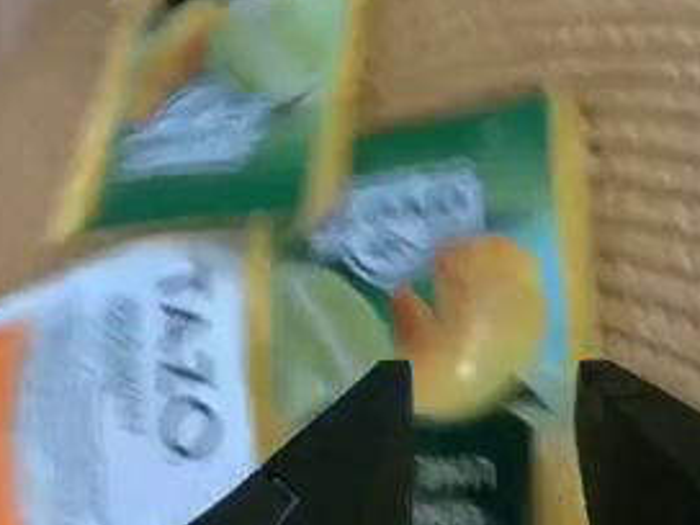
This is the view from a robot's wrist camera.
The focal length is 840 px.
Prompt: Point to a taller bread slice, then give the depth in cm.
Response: not found

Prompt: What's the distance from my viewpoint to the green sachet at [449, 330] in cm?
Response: around 13.0 centimetres

